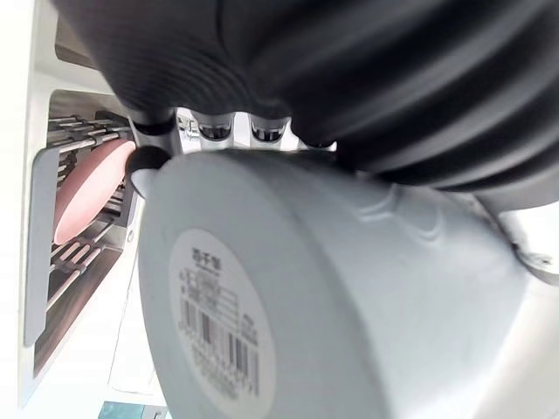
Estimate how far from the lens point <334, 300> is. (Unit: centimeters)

4.7

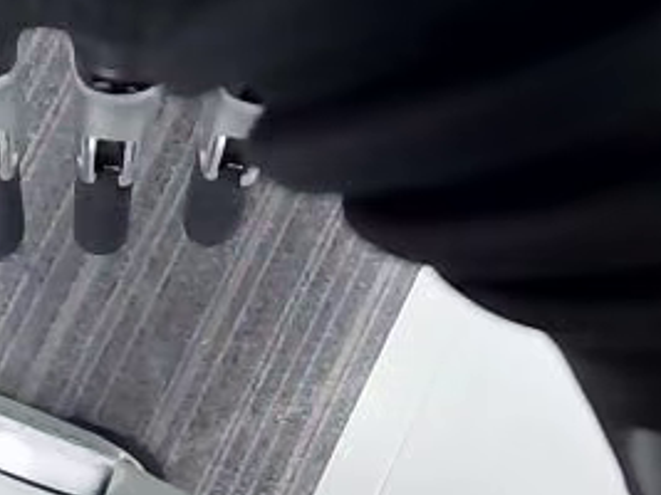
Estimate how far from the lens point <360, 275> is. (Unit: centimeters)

71.8

